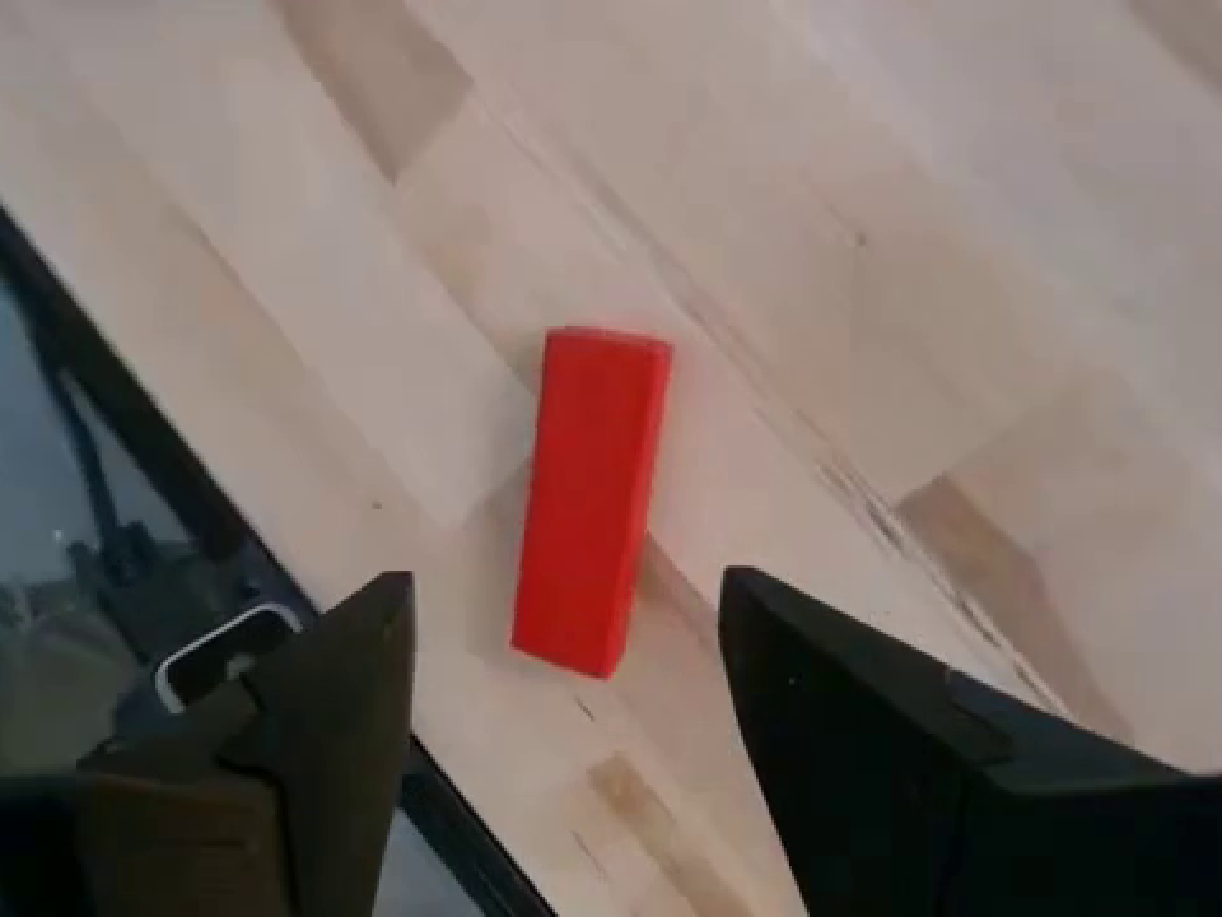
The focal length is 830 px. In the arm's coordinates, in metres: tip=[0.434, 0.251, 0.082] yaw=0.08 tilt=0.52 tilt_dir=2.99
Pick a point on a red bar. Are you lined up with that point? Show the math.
Red bar: at (591, 500)
Where the gripper would land: (729, 469)
Offset right in the picture ≈ -0.026 m
Offset up in the picture ≈ -0.007 m
Picture right, in the arm's axes = (cos(yaw), sin(yaw)) = (cos(0.08), sin(0.08)) = (0.997, 0.080)
Picture up, in the arm's axes = (-sin(yaw), cos(yaw)) = (-0.080, 0.997)
Move = offset right × picture right + offset up × picture up = -0.026 × (0.997, 0.080) + (-0.007) × (-0.080, 0.997) = (-0.025, -0.009) m
Target = tip + move = (0.434, 0.251) + (-0.025, -0.009) = (0.409, 0.242) m
Length of the move = √((-0.025)² + (-0.009)²) = 0.027 m
Lined up (within 0.02 m)? 0.027 ≥ 0.02, so no
